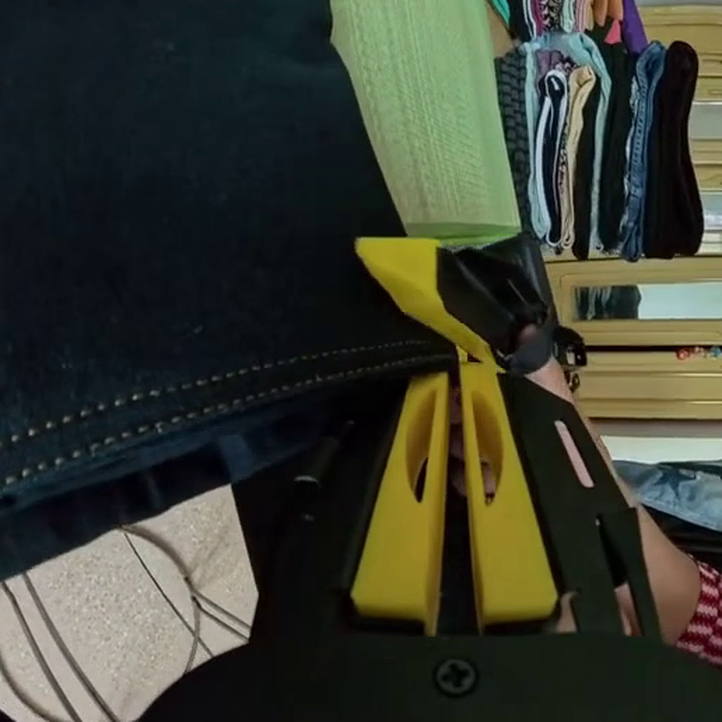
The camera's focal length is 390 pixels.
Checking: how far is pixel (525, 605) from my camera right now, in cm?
approximately 5.5 centimetres
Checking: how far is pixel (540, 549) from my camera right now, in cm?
approximately 6.3 centimetres
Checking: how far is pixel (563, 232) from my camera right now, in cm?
approximately 63.1 centimetres
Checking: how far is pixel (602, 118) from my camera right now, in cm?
approximately 51.6 centimetres
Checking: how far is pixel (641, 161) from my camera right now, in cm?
approximately 51.3 centimetres
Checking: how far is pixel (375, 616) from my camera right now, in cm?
approximately 6.0 centimetres
